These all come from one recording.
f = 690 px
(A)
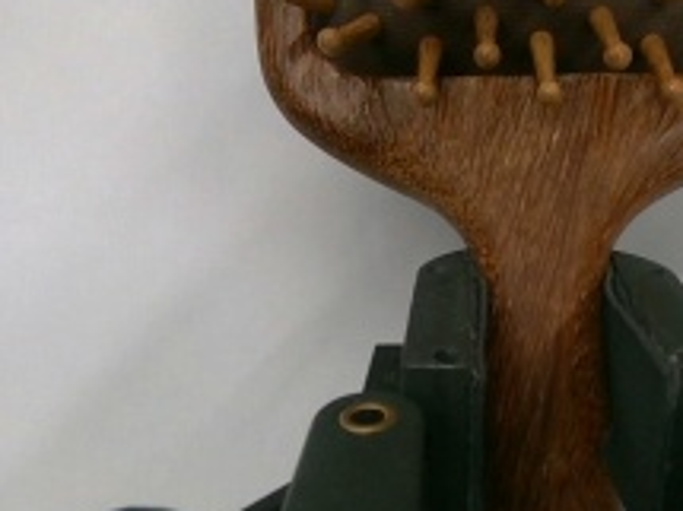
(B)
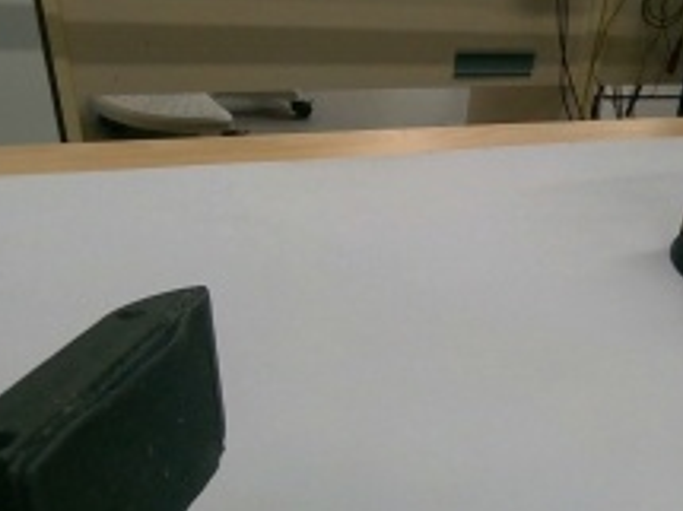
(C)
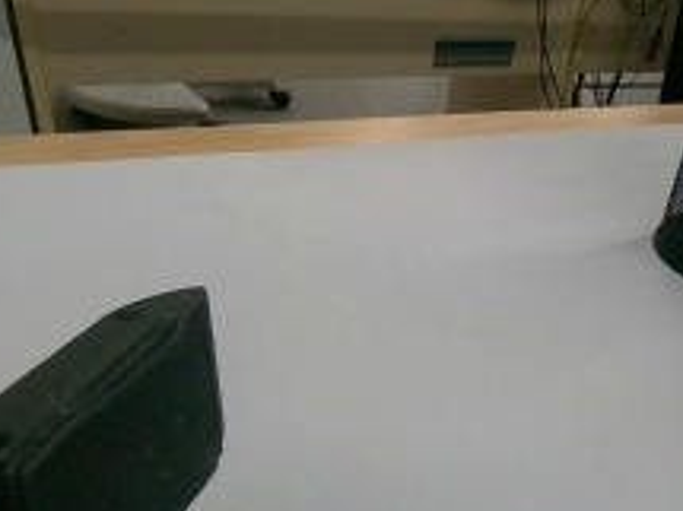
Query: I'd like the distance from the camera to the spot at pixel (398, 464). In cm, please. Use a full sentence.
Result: In camera coordinates, the spot at pixel (398, 464) has a depth of 21.4 cm.
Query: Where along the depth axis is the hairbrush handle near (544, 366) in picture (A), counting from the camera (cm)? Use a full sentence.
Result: The distance from the camera to the hairbrush handle near (544, 366) in picture (A) is 8.0 cm.
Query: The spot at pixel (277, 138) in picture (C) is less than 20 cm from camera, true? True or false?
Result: false
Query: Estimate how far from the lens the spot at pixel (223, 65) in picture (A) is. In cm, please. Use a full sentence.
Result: Measured from the camera, the spot at pixel (223, 65) in picture (A) is 16.9 cm away.
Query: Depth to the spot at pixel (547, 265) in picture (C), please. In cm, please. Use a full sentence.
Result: The camera sees the spot at pixel (547, 265) in picture (C) at a depth of 32.0 cm.
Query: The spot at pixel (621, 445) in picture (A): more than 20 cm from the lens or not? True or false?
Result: false
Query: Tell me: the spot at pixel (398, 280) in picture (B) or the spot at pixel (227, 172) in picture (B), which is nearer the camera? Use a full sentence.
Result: Checking the spot at pixel (398, 280) in picture (B) against the spot at pixel (227, 172) in picture (B), the one with less depth is the spot at pixel (398, 280) in picture (B).
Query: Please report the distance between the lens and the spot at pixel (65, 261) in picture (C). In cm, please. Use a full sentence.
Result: The camera sees the spot at pixel (65, 261) in picture (C) at a depth of 31.0 cm.
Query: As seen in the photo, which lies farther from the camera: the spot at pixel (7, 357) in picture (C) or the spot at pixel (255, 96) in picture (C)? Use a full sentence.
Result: Between the spot at pixel (7, 357) in picture (C) and the spot at pixel (255, 96) in picture (C), the one lying at greater depth is the spot at pixel (255, 96) in picture (C).
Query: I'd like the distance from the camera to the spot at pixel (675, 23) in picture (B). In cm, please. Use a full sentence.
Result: The spot at pixel (675, 23) in picture (B) is at a depth of 160.8 cm.
